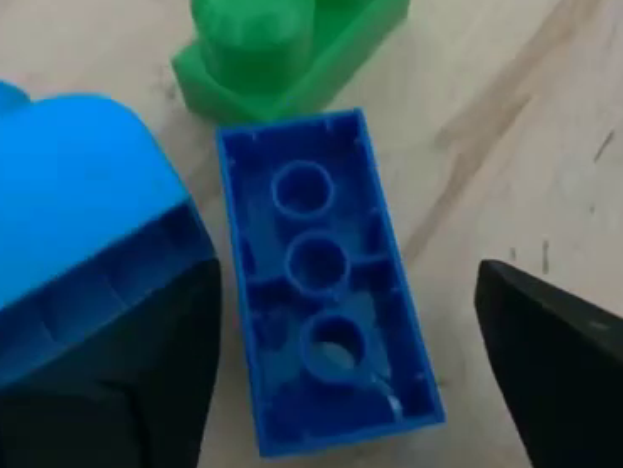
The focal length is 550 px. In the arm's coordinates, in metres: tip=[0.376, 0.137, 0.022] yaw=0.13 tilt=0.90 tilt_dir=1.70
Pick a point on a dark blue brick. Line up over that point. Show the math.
Dark blue brick: at (325, 280)
Where the gripper would land: (355, 283)
Error right in the image ~ -0.006 m
Error up in the image ~ -0.001 m
Image right, in the arm's axes = (cos(yaw), sin(yaw)) = (cos(0.13), sin(0.13)) = (0.992, 0.130)
Image up, in the arm's axes = (-sin(yaw), cos(yaw)) = (-0.130, 0.992)
Move = error right * image right + error up * image up = -0.006 * (0.992, 0.130) + (-0.001) * (-0.130, 0.992) = (-0.006, -0.002) m
New position = tip + move = (0.376, 0.137) + (-0.006, -0.002) = (0.370, 0.135) m
Length of the move = sqrt((-0.006)**2 + (-0.002)**2) = 0.006 m
Already lined up (within 0.02 m)? 0.006 < 0.02, so yes
